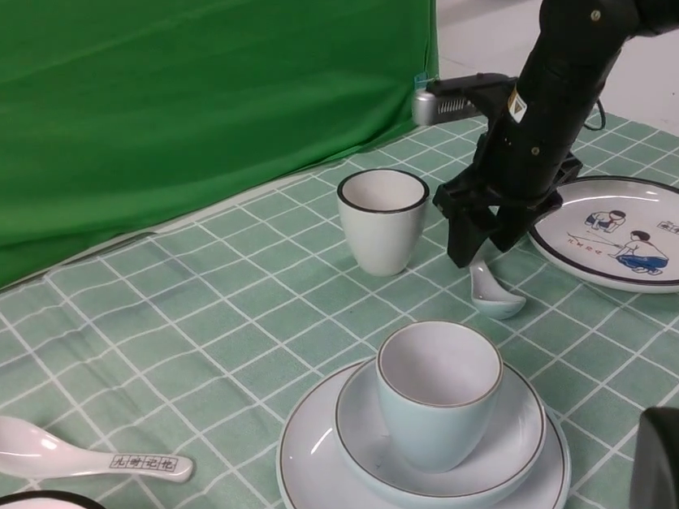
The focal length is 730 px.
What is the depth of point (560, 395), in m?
0.53
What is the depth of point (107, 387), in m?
0.52
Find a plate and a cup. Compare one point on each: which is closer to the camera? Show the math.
Plate: pixel (634, 236), depth ≈ 69.3 cm
Cup: pixel (439, 364), depth ≈ 45.2 cm
Compare the depths: 45.2 < 69.3
Closer: cup
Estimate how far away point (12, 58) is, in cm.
55.8
